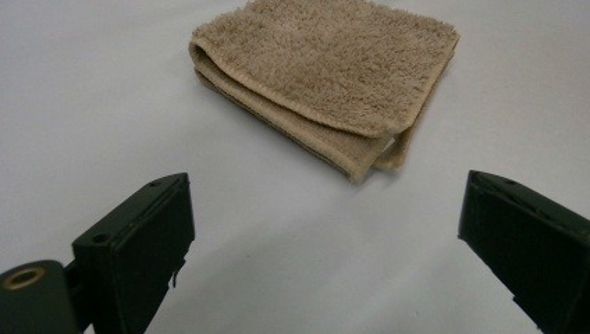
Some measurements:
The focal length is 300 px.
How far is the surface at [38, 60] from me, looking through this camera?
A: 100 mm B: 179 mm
B
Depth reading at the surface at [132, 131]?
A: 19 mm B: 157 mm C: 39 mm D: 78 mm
B
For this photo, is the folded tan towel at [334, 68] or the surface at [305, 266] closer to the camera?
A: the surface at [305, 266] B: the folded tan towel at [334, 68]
A
